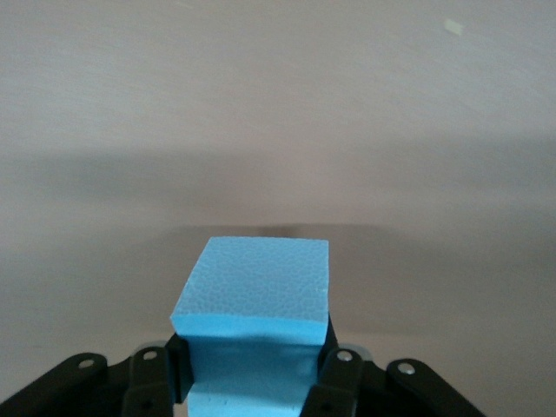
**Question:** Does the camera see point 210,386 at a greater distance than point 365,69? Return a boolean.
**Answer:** false

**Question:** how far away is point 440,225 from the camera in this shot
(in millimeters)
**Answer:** 197

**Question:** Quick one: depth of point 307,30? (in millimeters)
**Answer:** 175

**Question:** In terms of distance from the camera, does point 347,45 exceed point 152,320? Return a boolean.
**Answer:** false

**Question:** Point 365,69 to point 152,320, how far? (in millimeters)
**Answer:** 204

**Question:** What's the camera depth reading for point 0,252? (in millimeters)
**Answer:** 222

